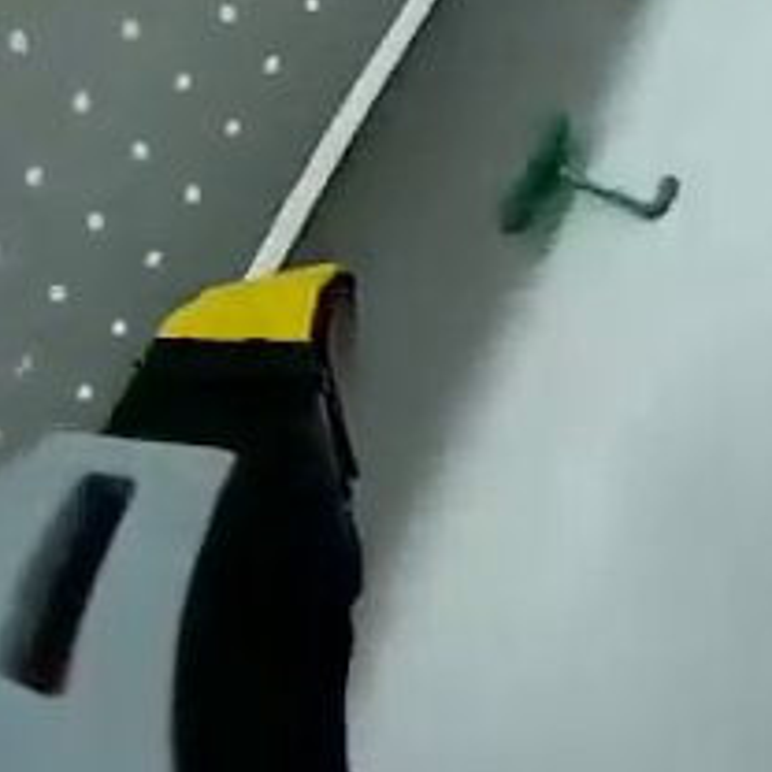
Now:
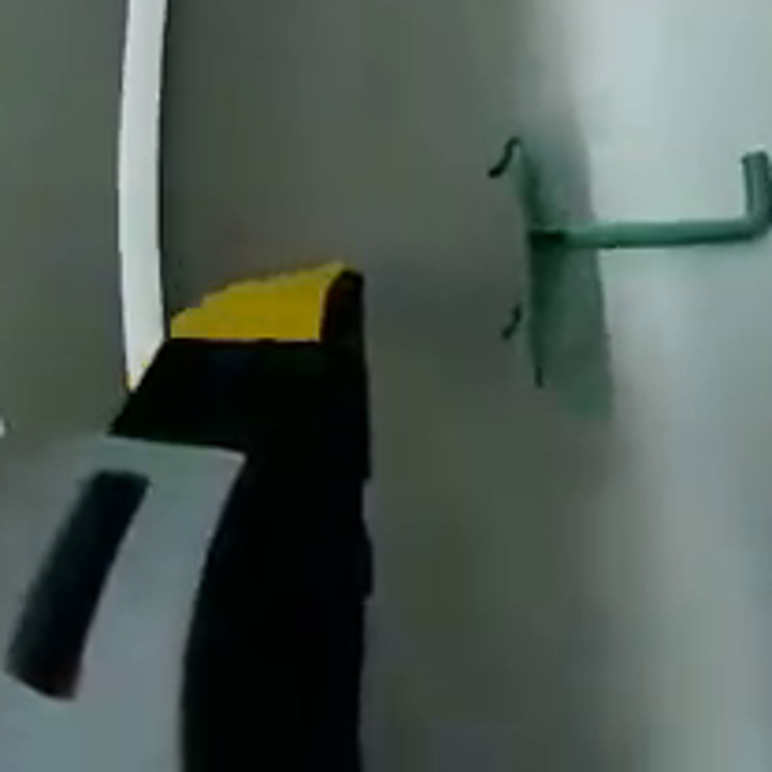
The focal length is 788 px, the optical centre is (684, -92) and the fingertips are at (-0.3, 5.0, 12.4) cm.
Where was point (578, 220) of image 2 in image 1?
[571, 170]
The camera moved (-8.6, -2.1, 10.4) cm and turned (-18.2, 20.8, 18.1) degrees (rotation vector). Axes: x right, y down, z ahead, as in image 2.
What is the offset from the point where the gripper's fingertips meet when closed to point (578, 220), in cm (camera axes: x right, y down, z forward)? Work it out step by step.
Match in image 1: (571, 170)
Lens distortion: large, but it mostly cancels out here
With the camera's turn undone = (571, 170) rotated by (18.2, -20.8, -18.1) degrees = (325, -5)
Parallax in x = 325 - 578 = -253 px
Pixels from centre = 325 - 684 = -359 px
Depth = (focal length * move right - pixels from centre * move ahead) / parallax = (788 * (-8.6) - (-359) * 10.4) / (-253) = (-6776.8 - (-3733.6)) / (-253) = -3043.2 / (-253) = 12.0 cm
Right of the camera ~ -1.7 cm
Down from the camera ~ 5.1 cm
Offset = (right, down, depth) - fingertips = (-1.7, 5.1, 12.0) - (-0.3, 5.0, 12.4) = (-1.4, 0.1, -0.4) cm
Would the fingertips close on that exact spot? yes
